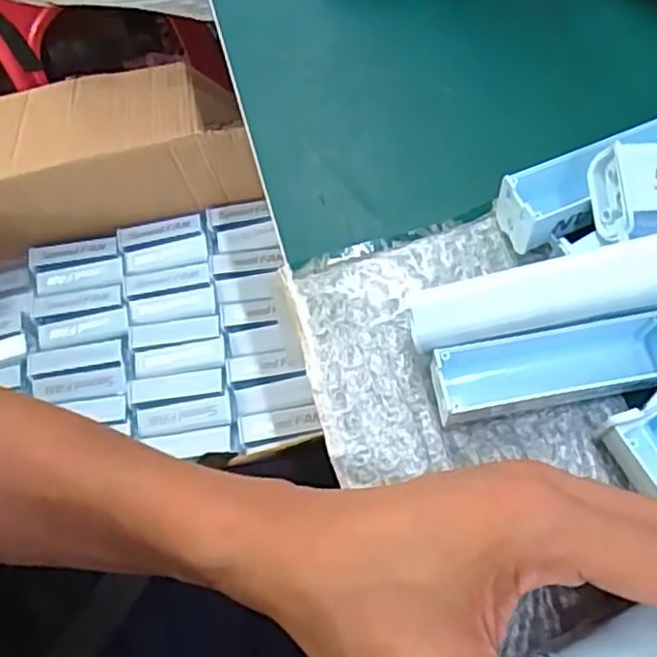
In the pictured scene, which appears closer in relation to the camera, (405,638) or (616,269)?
(405,638)

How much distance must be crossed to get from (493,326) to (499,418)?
43 millimetres

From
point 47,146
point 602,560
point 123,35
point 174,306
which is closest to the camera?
point 602,560

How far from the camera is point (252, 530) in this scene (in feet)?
0.797

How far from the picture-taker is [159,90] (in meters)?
0.856

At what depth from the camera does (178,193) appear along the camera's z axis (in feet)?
2.725

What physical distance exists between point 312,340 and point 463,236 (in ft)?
0.276

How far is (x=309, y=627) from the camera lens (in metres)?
0.220

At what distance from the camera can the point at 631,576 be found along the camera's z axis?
7.51 inches

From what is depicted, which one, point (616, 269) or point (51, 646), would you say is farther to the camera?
point (51, 646)

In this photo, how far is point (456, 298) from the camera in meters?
0.269

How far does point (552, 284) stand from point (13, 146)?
0.860 metres

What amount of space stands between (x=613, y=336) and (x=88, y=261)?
0.711 metres

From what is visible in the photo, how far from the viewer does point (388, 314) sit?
30.9cm

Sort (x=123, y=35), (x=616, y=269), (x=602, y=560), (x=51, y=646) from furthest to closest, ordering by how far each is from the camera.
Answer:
(x=123, y=35)
(x=51, y=646)
(x=616, y=269)
(x=602, y=560)

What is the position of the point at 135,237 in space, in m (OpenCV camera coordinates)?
(-0.235, -0.112, 0.867)

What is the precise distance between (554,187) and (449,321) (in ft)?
0.306

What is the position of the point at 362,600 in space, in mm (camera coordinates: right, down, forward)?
(10, 79, 210)

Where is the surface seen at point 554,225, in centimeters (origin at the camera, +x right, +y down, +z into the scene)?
(9.7, -4.5, 29.3)

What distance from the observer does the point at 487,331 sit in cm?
26.7

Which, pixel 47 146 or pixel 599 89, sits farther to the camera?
pixel 47 146

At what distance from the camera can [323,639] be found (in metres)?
0.214

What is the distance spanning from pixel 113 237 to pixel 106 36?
684 millimetres
